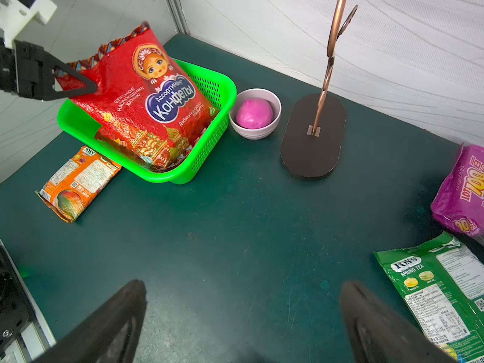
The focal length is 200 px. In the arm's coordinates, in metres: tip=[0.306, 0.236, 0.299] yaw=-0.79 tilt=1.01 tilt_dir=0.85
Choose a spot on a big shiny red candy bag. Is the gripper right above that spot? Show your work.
Big shiny red candy bag: at (147, 94)
Spot straight below the gripper: (257, 305)
Offset right in the image ≈ -0.200 m
Offset up in the image ≈ 0.334 m
Image right, in the arm's axes = (cos(yaw), sin(yaw)) = (cos(-0.79), sin(-0.79)) = (0.704, -0.710)
Image up, in the arm's axes = (-sin(yaw), cos(yaw)) = (0.710, 0.704)
Move = offset right × image right + offset up × image up = -0.200 × (0.704, -0.710) + 0.334 × (0.710, 0.704) = (0.096, 0.377) m
New position = tip + move = (0.306, 0.236) + (0.096, 0.377) = (0.402, 0.613) m
Length of the move = √(0.096² + 0.377²) = 0.389 m
Lined up (within 0.02 m)? 0.389 ≥ 0.02, so no
